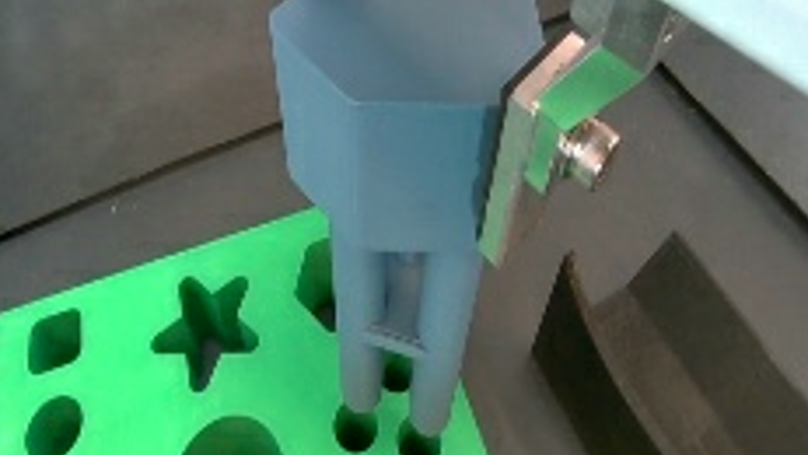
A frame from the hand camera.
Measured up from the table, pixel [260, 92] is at 0.023 m.
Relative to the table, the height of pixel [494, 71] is 0.218 m.
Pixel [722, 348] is 0.025 m above the table.
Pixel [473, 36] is 0.218 m above the table.
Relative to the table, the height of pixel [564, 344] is 0.035 m.
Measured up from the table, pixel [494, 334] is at 0.000 m.
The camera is 0.304 m above the table.
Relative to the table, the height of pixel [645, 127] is 0.000 m.
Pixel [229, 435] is 0.034 m above the table.
